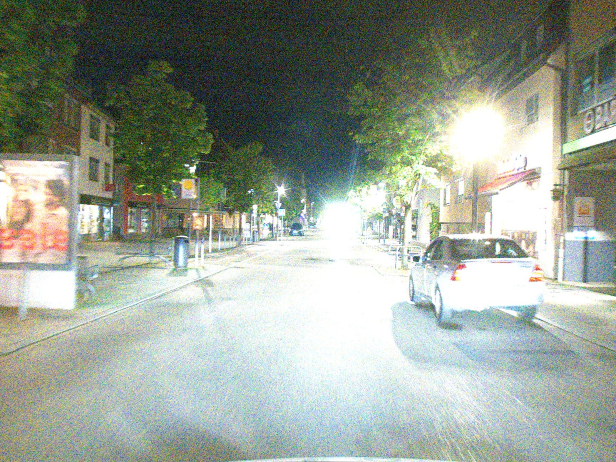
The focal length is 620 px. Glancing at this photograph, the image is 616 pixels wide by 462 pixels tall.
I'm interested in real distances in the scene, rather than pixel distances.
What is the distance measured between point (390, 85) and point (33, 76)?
13932 millimetres

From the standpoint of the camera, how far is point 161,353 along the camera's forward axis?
24.5ft

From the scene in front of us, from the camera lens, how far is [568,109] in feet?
61.2

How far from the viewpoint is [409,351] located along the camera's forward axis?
771 centimetres

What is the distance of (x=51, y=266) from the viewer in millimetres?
11003

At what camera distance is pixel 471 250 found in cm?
992

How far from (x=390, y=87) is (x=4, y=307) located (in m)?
15.7

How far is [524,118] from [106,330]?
18751 millimetres

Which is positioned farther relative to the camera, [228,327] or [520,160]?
[520,160]

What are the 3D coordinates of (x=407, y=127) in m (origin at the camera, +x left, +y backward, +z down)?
(-3.45, -21.57, -3.44)

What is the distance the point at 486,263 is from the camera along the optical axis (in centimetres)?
981

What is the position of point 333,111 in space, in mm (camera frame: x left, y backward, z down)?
(-906, -21732, -4004)

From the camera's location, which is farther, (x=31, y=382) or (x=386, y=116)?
(x=386, y=116)

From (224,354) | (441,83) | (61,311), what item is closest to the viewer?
(224,354)

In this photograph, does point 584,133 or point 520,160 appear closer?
point 584,133

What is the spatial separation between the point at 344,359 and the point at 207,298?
6455 millimetres

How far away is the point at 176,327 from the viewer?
9.30 m

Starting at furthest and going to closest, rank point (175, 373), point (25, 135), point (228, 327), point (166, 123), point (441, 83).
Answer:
point (166, 123)
point (441, 83)
point (25, 135)
point (228, 327)
point (175, 373)

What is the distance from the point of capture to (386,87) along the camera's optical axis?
22528mm

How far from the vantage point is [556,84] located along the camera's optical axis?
19707 mm

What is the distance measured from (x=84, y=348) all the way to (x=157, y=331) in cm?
138

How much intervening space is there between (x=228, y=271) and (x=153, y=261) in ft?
13.6

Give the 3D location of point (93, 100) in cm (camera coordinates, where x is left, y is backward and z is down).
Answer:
(1602, -4674, -928)
